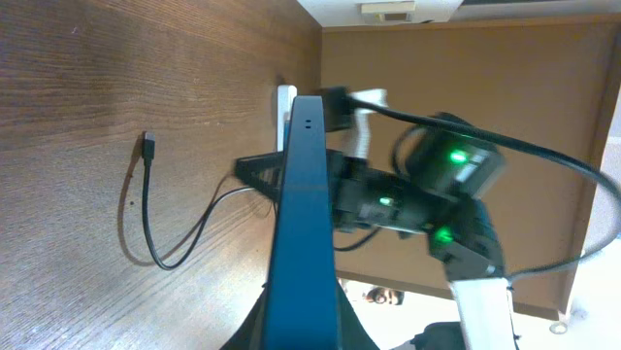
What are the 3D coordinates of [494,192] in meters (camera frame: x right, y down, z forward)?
(0.537, 0.048, 0.918)

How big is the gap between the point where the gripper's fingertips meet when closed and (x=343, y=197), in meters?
0.18

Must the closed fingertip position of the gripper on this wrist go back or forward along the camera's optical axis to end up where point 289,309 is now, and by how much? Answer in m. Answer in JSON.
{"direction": "back", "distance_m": 0.031}

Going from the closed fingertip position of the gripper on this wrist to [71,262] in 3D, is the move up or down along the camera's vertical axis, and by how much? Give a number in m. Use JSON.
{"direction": "down", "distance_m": 0.033}

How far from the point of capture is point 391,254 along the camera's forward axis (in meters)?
1.06

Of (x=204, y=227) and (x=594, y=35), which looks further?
(x=594, y=35)

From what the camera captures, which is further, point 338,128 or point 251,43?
point 251,43

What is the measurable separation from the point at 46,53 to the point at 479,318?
470 millimetres

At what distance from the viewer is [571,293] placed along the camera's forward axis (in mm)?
907

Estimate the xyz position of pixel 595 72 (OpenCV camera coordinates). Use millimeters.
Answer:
(730, -265, 802)

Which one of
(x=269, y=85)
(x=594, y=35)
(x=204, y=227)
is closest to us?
(x=204, y=227)

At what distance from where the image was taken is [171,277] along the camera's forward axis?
1.153ft

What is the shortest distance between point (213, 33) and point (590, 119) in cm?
95.2

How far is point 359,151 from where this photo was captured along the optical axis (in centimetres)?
29.0

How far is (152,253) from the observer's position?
1.041 ft

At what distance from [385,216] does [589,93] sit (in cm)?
86.5

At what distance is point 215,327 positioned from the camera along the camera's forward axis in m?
0.46

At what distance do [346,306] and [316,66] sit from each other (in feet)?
3.08

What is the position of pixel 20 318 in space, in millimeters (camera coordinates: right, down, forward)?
(-192, 94, 207)

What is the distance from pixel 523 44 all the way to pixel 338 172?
864mm

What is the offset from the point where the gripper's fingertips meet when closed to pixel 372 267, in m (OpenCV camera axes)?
(0.213, 0.286, 1.001)

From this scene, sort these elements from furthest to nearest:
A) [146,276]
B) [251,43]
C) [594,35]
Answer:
[594,35], [251,43], [146,276]

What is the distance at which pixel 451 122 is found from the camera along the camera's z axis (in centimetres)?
26.7

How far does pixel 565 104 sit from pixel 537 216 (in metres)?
0.32

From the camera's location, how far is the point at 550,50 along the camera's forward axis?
823 mm

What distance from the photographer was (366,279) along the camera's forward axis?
1111mm

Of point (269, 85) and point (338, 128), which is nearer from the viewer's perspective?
point (338, 128)
